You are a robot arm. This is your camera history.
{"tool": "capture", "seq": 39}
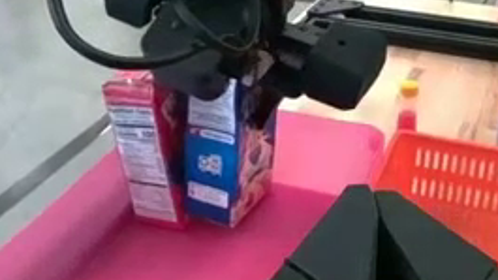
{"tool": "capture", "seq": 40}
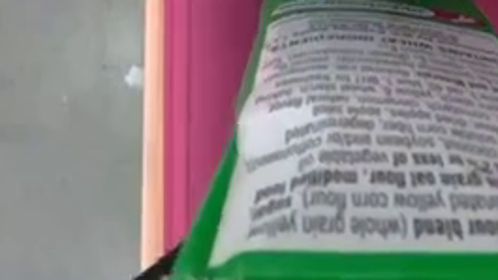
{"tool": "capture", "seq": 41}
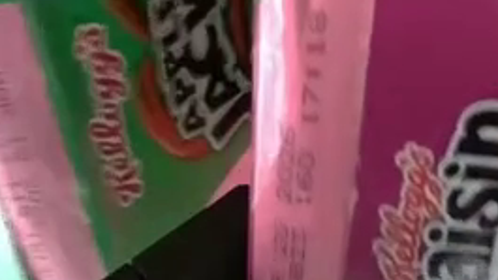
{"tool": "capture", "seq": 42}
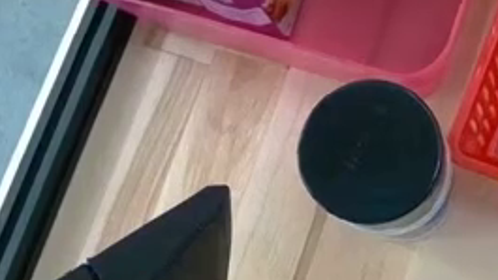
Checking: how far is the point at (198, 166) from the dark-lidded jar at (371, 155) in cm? 15.3
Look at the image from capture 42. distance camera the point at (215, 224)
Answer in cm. 9.5
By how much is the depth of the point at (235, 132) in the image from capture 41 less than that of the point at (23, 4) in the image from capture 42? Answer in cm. 129.2
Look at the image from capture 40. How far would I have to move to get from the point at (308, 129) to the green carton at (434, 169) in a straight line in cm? 1.5
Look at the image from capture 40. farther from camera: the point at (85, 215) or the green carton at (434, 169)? point at (85, 215)
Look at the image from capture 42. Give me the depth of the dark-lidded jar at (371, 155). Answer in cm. 18.0
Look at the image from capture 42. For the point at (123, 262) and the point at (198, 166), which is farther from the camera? point at (198, 166)
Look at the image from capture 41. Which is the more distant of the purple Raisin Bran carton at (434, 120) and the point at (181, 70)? point at (181, 70)
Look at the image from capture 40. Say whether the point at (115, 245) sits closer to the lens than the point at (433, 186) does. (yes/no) No
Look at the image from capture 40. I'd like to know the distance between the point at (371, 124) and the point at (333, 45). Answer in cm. 2.1
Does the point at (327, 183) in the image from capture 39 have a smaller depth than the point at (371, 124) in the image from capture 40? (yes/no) No
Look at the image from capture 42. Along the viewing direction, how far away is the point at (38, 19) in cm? 139.4
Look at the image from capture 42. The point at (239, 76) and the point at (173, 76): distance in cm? 3.8
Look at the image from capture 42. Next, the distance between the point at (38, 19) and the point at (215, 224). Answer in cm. 140.5
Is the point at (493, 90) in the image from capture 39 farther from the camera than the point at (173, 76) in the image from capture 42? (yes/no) Yes
